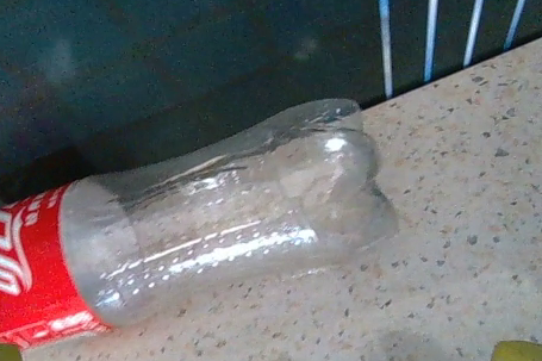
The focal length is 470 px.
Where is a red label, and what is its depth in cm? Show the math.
Pixel: (14, 255)
Opposite edges: (12, 204), (49, 341)
Apparent span = sqrt((49 - 12)^2 + (341 - 204)^2) = 142 px
Real span ≈ 5.6 cm
Depth = focal length * real span / apparent span = 470 * 5.6 / 142 = 18.5 cm
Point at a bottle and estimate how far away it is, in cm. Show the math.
Pixel: (97, 254)
Opposite edges: (96, 177), (143, 318)
Apparent span = sqrt((143 - 96)^2 + (318 - 177)^2) = 149 px
Real span ≈ 5.9 cm
Depth = focal length * real span / apparent span = 470 * 5.9 / 149 = 18.6 cm
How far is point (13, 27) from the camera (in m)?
0.131
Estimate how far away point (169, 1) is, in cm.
13.8
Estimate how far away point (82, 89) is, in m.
0.160
